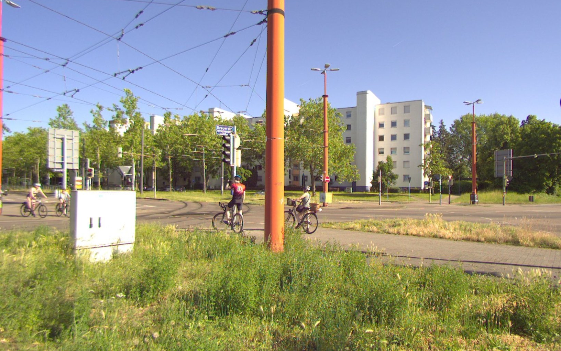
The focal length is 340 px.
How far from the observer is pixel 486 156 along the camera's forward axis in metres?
75.6

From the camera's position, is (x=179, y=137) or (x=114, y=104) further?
(x=179, y=137)

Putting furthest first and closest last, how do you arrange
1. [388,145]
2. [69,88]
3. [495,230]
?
[388,145]
[69,88]
[495,230]

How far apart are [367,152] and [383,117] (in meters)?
8.79

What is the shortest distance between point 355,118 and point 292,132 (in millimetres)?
22835

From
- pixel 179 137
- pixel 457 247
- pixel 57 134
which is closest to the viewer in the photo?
pixel 457 247

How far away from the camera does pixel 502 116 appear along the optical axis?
74.8 m

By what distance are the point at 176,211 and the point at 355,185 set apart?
53231 mm

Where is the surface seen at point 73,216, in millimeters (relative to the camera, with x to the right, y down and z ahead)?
(-3922, 761, 6567)

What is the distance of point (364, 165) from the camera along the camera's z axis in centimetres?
6991

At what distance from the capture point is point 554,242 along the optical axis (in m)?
8.85

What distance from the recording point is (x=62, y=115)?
56.0 m

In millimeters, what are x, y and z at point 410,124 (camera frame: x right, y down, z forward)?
(27009, -10189, 69534)

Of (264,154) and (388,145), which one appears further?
(388,145)

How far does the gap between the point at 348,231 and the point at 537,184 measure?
6315 centimetres

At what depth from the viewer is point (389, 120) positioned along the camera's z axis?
75299mm

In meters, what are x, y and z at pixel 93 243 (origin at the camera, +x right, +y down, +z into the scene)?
(-3.69, 1.29, 6.80)

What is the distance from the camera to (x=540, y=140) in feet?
180

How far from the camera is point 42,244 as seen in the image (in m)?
6.07

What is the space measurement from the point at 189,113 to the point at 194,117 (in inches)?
49.8

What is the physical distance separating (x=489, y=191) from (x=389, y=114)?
85.0 feet

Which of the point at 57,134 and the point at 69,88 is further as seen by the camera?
the point at 57,134

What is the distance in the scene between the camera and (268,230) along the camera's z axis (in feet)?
24.8
